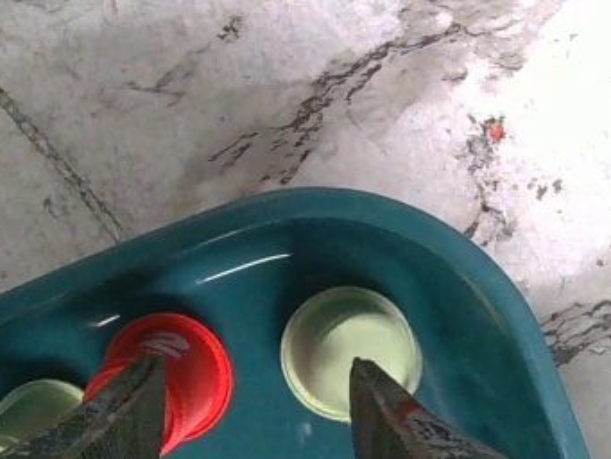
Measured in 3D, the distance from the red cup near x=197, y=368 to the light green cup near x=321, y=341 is 34 mm.
